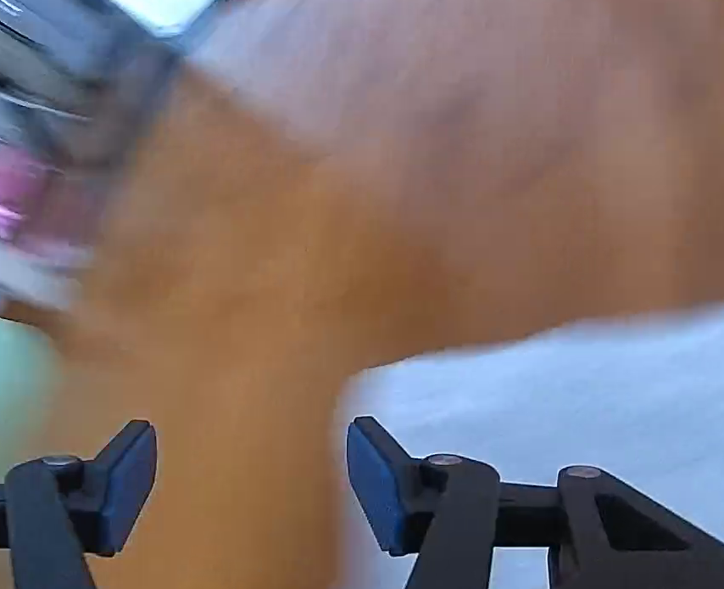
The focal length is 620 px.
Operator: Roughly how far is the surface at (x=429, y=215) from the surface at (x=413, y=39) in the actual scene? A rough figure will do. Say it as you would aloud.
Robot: Twenty-one centimetres
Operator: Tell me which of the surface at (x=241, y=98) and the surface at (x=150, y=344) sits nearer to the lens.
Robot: The surface at (x=150, y=344)
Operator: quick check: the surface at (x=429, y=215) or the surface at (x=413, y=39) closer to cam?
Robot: The surface at (x=429, y=215)
